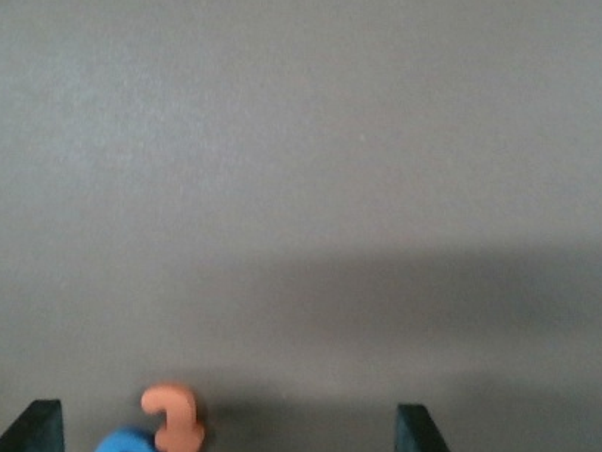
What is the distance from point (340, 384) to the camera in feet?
0.68

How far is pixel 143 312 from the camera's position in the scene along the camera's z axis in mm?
208

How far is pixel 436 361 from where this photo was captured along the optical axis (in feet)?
0.68

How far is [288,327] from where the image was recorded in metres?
0.21

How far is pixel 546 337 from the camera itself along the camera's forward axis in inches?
8.05

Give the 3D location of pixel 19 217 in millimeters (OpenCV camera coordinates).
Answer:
(-105, -3, 208)

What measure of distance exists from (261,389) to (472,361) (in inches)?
2.98

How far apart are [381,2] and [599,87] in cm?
8.1

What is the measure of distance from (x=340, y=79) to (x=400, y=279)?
7.4cm

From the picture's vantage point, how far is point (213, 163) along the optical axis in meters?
0.20

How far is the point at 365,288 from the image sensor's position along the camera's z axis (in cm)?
20.6

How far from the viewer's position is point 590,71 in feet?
0.66

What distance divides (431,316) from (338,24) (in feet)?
0.36

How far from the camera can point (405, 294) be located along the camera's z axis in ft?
0.67

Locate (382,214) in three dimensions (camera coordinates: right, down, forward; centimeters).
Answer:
(2.9, -0.4, 20.4)

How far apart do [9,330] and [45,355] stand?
0.054 ft

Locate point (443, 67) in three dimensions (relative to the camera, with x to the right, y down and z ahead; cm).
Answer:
(5.0, -5.6, 20.1)

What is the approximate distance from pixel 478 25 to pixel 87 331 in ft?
0.59
